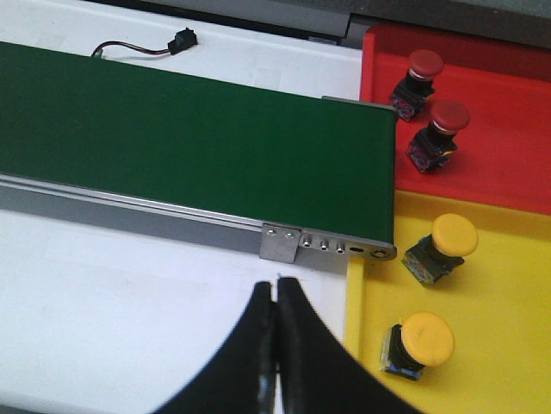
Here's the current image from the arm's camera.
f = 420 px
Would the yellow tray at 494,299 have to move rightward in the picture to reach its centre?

no

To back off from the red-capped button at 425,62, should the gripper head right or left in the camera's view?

left

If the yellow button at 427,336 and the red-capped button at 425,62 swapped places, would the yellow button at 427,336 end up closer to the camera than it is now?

no

